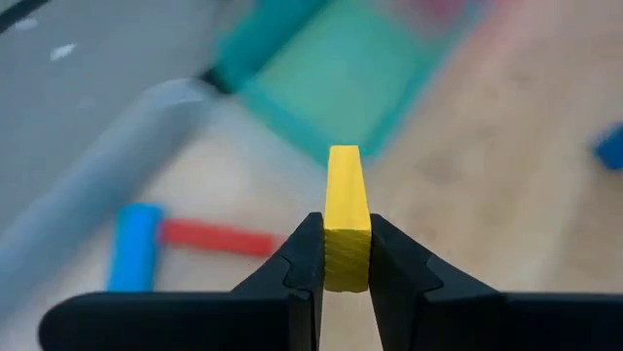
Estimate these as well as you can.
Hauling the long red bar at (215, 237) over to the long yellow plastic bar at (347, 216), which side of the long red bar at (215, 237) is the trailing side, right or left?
Left

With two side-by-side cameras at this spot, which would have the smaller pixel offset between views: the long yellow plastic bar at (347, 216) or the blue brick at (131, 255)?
The blue brick

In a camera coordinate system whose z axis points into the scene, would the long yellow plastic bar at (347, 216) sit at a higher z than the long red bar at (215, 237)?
No

